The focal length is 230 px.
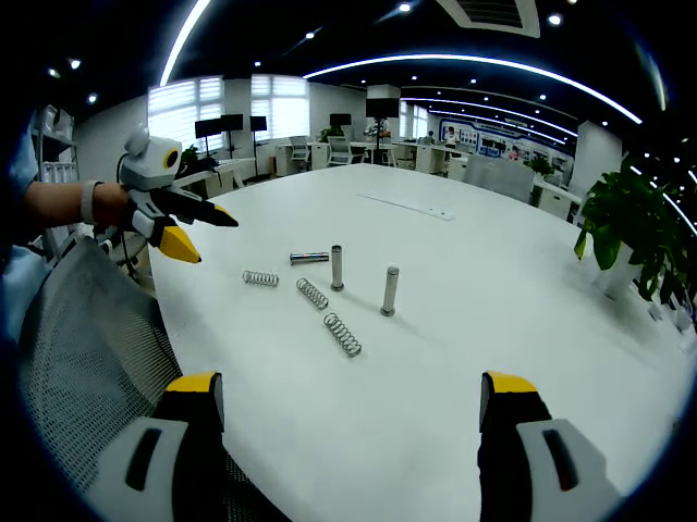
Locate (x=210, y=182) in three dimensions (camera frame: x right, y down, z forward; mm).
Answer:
(-1697, -1046, 2229)

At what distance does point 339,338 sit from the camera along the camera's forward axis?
0.225 metres

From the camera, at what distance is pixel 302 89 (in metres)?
4.148

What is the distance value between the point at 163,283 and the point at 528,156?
743.4cm

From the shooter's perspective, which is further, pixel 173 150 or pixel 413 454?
pixel 173 150

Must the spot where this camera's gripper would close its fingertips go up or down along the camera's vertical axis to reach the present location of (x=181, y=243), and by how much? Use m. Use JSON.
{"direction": "up", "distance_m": 0.085}

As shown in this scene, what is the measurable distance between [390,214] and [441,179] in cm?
63.1

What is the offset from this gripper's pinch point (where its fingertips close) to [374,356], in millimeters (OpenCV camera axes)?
(17, 23, 87)

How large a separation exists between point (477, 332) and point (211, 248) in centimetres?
46.4

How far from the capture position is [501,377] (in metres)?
0.083

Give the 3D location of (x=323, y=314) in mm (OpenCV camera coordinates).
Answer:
(-33, 52, 259)

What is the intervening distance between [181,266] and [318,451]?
1.245 feet

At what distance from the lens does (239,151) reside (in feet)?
12.740

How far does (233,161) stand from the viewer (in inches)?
81.37

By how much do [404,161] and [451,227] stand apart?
581.9 cm

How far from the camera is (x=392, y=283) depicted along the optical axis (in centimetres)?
23.6

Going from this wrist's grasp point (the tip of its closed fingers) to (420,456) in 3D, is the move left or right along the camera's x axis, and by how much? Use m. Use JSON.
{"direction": "right", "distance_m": 0.048}

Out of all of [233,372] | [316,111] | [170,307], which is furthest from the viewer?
[316,111]

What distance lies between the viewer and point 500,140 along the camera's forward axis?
4.959 m

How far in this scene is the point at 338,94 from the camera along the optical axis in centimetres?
482.7

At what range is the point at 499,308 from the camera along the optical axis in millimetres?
265

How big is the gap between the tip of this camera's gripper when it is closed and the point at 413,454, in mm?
90

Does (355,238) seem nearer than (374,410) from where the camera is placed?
No

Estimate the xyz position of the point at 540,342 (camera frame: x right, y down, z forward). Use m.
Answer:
(0.236, 0.091, 0.208)

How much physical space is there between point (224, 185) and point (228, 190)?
0.092 m

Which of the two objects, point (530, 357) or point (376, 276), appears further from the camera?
point (376, 276)

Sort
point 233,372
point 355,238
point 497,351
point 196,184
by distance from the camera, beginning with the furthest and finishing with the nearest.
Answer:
point 196,184
point 355,238
point 497,351
point 233,372
